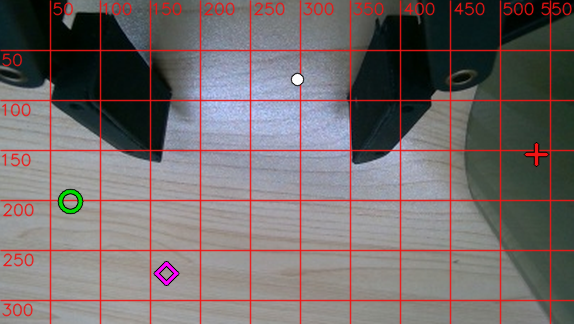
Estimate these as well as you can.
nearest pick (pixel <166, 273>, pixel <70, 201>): Pixel <70, 201>
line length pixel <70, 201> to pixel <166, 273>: 54 mm
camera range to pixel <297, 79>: 105 mm
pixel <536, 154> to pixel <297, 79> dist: 70 mm
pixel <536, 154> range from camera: 78 mm
